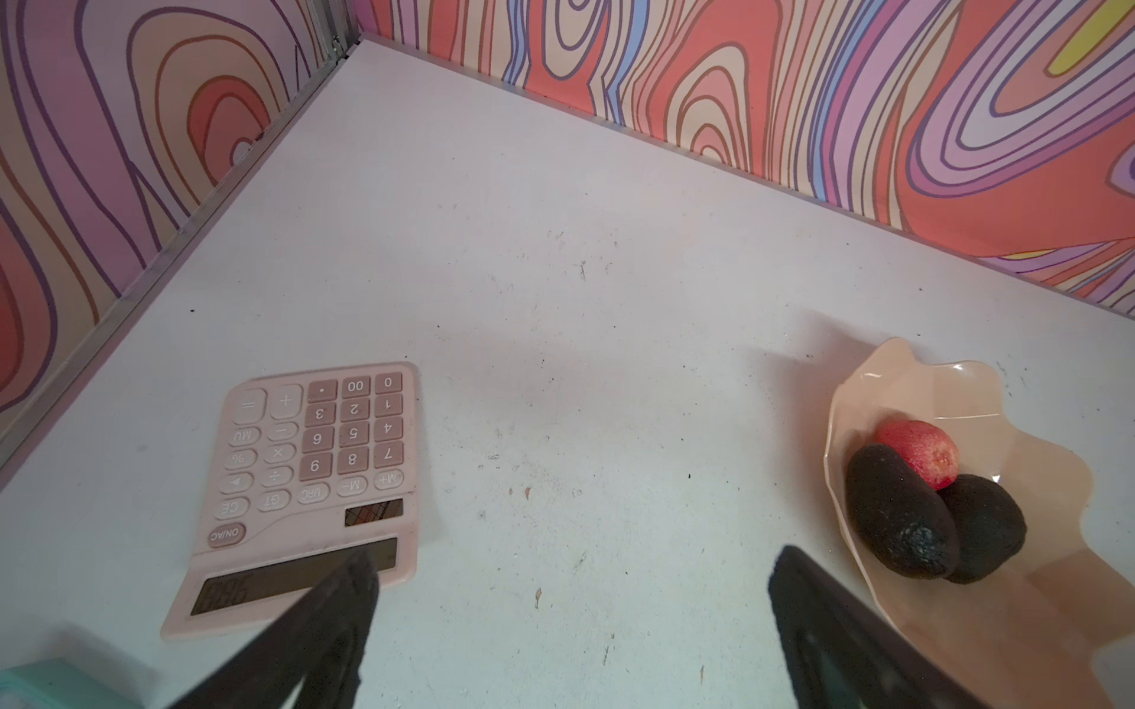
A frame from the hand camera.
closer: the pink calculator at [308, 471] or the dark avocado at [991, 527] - The pink calculator.
